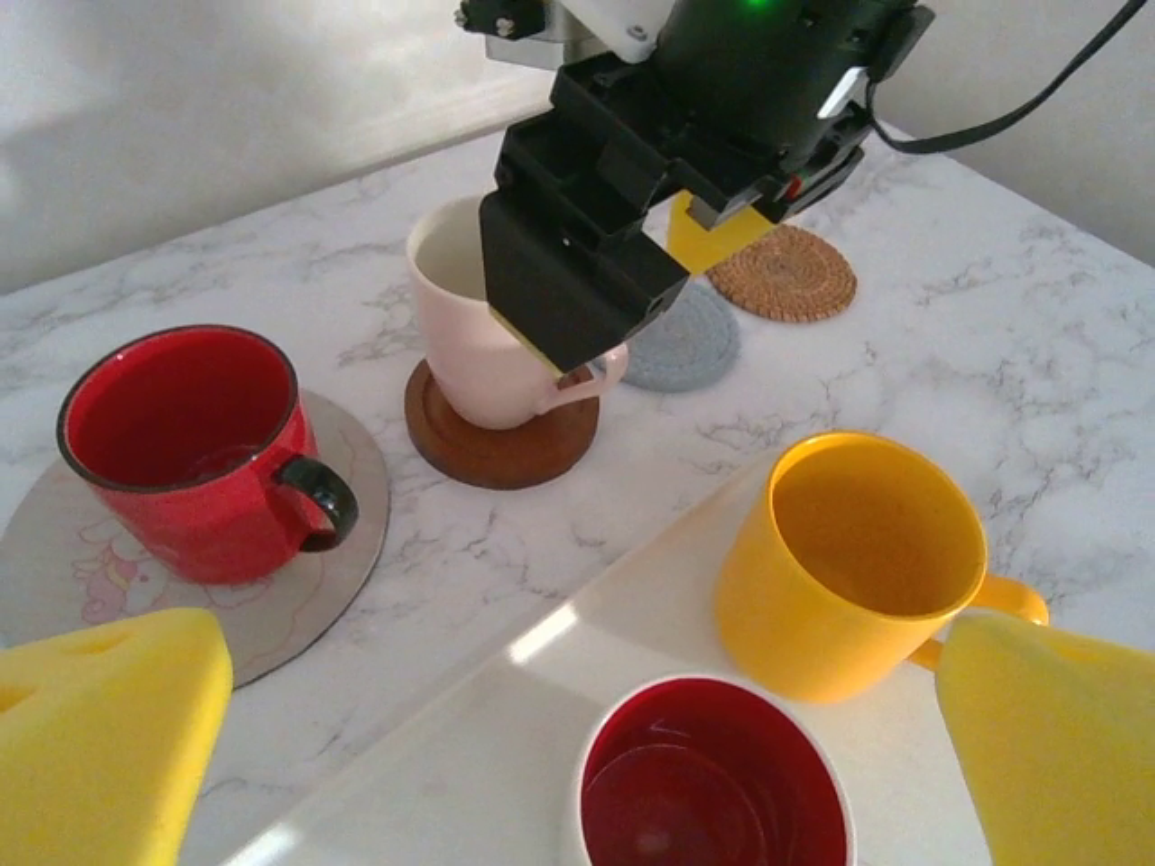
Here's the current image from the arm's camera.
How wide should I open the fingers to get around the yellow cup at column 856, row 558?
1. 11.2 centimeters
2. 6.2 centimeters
1. 11.2 centimeters
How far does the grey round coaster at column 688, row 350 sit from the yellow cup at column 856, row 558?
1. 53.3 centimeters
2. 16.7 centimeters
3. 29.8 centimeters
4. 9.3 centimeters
2. 16.7 centimeters
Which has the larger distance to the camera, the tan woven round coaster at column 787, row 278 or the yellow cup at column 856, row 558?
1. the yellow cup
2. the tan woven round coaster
2. the tan woven round coaster
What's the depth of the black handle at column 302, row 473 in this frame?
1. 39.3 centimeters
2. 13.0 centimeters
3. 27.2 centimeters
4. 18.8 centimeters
3. 27.2 centimeters
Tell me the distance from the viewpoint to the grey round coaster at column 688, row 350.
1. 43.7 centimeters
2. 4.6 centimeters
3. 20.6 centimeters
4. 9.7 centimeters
1. 43.7 centimeters
